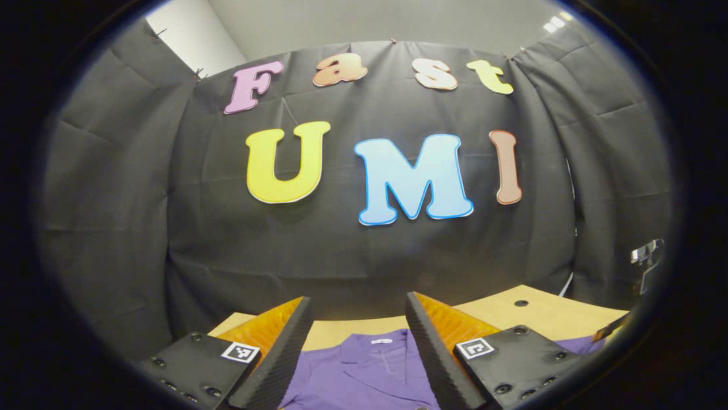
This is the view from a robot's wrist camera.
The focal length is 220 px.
<question>So how far away from us is the point at (257, 200) in this picture, in cm? Round it.</question>
<answer>73 centimeters</answer>
<question>I need the actual distance from the point at (231, 170) to the point at (221, 64), not the on-screen one. Report lengths in cm. Round it.</question>
<answer>209 centimeters</answer>
<question>how far is it the point at (394, 249) to the point at (431, 322)
Report lengths in cm. Round it.</question>
<answer>58 centimeters</answer>
